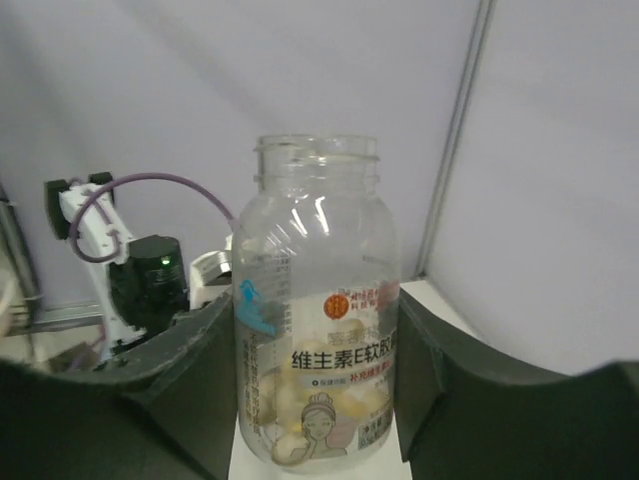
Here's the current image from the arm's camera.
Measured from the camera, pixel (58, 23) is 648 millimetres away.
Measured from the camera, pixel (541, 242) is 781 millimetres away.
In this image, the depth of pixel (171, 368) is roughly 71 millimetres.
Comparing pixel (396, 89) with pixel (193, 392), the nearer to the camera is pixel (193, 392).
